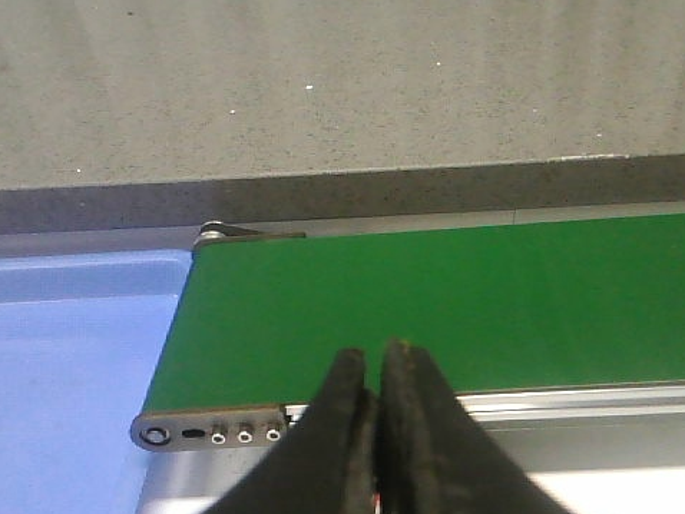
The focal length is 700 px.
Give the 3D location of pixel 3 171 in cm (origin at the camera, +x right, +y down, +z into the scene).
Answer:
(-25.9, -6.6, 55.9)

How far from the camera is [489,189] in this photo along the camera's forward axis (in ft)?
1.701

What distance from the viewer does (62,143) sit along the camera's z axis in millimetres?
591

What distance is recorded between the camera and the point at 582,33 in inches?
27.49

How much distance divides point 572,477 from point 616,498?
26 millimetres

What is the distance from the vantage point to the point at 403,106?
0.596 m

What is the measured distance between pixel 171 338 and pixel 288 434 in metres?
0.350

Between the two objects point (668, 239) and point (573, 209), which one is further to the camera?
point (573, 209)

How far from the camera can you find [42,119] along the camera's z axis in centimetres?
63.2

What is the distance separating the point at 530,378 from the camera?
37.1 cm

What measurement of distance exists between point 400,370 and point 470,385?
27.3 cm

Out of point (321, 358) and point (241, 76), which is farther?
point (241, 76)

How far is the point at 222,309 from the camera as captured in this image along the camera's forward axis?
442mm

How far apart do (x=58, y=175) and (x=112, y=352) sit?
14.1 cm

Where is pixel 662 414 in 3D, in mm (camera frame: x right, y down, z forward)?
(171, 84, 370)

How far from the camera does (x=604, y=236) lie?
0.458 m

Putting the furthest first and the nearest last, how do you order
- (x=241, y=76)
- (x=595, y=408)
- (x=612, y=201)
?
(x=241, y=76), (x=612, y=201), (x=595, y=408)

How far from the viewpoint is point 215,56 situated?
2.390 feet

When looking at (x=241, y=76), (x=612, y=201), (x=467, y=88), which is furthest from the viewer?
(x=241, y=76)

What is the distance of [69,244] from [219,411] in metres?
0.260

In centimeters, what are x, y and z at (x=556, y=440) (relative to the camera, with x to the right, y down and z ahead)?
(13.0, 11.1, 42.2)

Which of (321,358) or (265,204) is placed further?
(265,204)

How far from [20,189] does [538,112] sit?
40.3 cm
